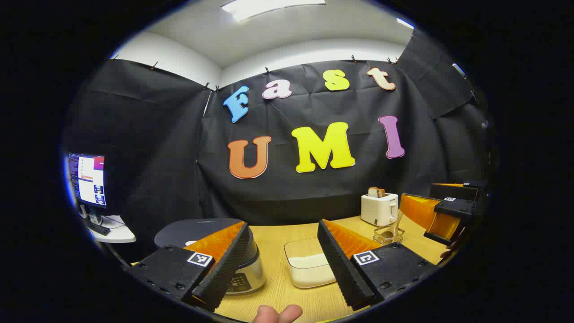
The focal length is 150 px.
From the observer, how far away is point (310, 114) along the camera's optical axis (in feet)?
2.676

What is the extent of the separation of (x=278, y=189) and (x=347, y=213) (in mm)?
443

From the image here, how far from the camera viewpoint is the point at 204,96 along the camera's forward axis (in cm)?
103.8

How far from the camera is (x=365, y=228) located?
536 mm

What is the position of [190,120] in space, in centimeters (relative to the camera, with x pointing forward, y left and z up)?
(92.8, 78.1, 40.1)

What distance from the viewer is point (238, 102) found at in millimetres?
1009

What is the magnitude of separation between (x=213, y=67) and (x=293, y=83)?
1618 millimetres

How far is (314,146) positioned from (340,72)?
2.260 ft

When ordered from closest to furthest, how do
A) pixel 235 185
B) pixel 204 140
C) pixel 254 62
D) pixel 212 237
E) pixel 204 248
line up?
1. pixel 204 248
2. pixel 212 237
3. pixel 235 185
4. pixel 204 140
5. pixel 254 62

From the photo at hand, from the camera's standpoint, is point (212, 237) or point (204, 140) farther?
point (204, 140)

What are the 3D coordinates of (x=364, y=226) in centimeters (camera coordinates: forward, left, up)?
(55.2, -38.4, -35.1)

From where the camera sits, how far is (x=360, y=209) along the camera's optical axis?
72.2cm

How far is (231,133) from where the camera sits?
98.3 centimetres

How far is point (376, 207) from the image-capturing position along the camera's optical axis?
517 millimetres

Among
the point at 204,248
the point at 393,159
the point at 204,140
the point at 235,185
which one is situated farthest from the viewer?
the point at 204,140

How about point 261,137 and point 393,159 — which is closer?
point 393,159

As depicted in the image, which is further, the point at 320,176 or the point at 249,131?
the point at 249,131

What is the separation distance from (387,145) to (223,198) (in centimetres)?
111.2

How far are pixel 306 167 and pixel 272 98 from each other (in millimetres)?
606

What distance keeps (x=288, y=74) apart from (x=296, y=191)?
98.9cm

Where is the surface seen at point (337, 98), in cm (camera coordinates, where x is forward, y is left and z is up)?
(77.5, -32.6, 46.0)

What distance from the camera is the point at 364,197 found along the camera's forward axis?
0.635 meters

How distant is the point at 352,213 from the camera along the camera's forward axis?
2.414 ft
